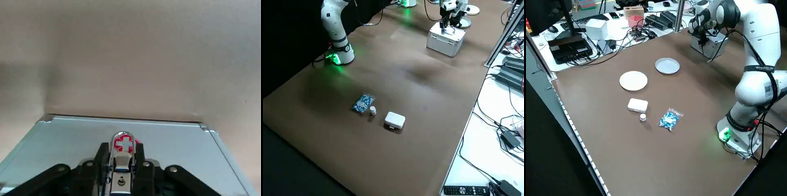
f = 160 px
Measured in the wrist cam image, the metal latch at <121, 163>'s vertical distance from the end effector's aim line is 0.6cm down.
